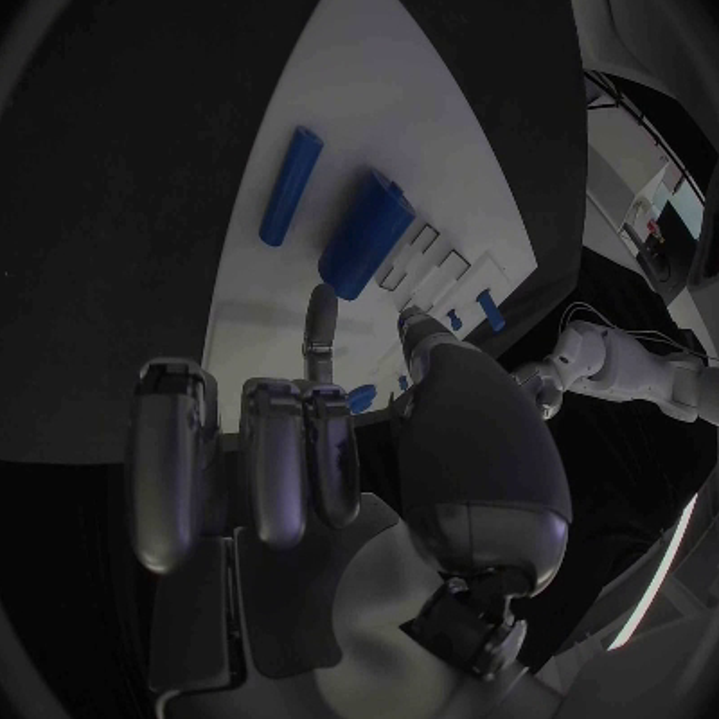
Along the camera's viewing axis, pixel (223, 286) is 13.3 cm out.
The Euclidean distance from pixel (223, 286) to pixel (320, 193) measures 7.4 cm.
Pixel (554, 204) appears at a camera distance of 20.5 cm.
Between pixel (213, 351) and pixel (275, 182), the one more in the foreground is pixel (275, 182).
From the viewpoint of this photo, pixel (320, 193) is 11.8 cm away.
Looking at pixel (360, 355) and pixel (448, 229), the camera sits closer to pixel (448, 229).
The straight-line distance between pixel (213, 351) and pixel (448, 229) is 19.5 cm.
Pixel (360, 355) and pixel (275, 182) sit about 18.9 cm from each other.
